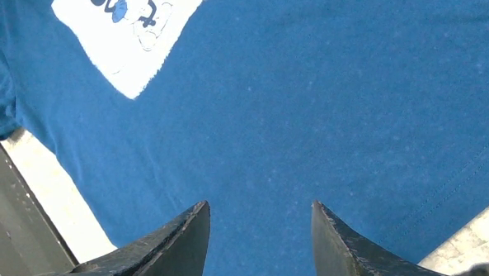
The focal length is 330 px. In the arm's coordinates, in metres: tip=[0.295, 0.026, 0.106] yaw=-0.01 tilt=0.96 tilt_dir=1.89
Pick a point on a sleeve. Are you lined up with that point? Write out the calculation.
Sleeve: pixel (10, 126)
Where the gripper would land, going straight down: (319, 196)
Error right in the picture ≈ -0.390 m
Error up in the picture ≈ 0.074 m
Picture right, in the arm's axes = (cos(yaw), sin(yaw)) = (cos(-0.01), sin(-0.01)) = (1.000, -0.010)
Picture up, in the arm's axes = (-sin(yaw), cos(yaw)) = (0.010, 1.000)
Move = error right * picture right + error up * picture up = -0.390 * (1.000, -0.010) + 0.074 * (0.010, 1.000) = (-0.389, 0.078) m
Target = tip + move = (0.295, 0.026) + (-0.389, 0.078) = (-0.094, 0.104) m
Distance to move = sqrt((-0.389)^2 + 0.078^2) = 0.397 m
Lined up (within 0.02 m)? 0.397 >= 0.02, so no
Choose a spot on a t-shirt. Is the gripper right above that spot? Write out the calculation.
T-shirt: pixel (257, 95)
Where the gripper would land, going straight down: (319, 196)
Error right in the picture ≈ -0.051 m
Error up in the picture ≈ 0.078 m
Picture right, in the arm's axes = (cos(yaw), sin(yaw)) = (cos(-0.01), sin(-0.01)) = (1.000, -0.010)
Picture up, in the arm's axes = (-sin(yaw), cos(yaw)) = (0.010, 1.000)
Move = error right * picture right + error up * picture up = -0.051 * (1.000, -0.010) + 0.078 * (0.010, 1.000) = (-0.050, 0.079) m
Target = tip + move = (0.295, 0.026) + (-0.050, 0.079) = (0.245, 0.105) m
Distance to move = sqrt((-0.050)^2 + 0.079^2) = 0.093 m
Lined up (within 0.02 m)? 0.093 >= 0.02, so no
